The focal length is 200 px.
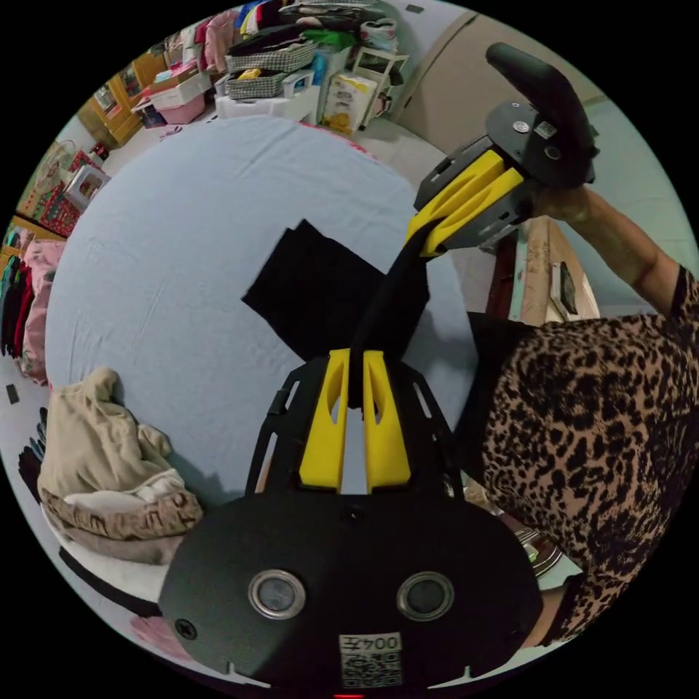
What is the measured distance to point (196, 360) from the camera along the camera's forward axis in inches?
11.89

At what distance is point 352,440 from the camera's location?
37.6 centimetres

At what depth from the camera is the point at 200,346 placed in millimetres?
303

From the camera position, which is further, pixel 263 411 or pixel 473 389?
pixel 473 389

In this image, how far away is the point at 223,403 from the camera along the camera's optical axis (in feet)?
1.047

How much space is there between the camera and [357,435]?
1.238 feet

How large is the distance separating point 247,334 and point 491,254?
2093 mm

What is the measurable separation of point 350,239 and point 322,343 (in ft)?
0.657

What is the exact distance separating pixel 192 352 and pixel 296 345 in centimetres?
19.5

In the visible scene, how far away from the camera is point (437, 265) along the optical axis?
1.291 ft

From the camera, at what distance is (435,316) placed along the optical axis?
40.0cm

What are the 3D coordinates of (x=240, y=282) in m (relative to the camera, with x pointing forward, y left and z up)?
(0.310, 0.195, 0.127)

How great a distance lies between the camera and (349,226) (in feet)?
1.131

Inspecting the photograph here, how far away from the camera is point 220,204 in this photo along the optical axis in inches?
11.14

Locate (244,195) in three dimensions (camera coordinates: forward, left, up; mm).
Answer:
(292, 212, 311)

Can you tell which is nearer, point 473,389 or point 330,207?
point 330,207

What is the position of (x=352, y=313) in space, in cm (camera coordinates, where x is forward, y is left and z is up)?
(34.3, 0.3, 7.2)

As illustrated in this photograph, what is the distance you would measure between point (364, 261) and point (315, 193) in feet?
0.575

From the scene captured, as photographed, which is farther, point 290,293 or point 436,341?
point 436,341

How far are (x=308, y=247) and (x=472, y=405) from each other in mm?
480

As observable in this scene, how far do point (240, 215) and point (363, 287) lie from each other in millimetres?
273
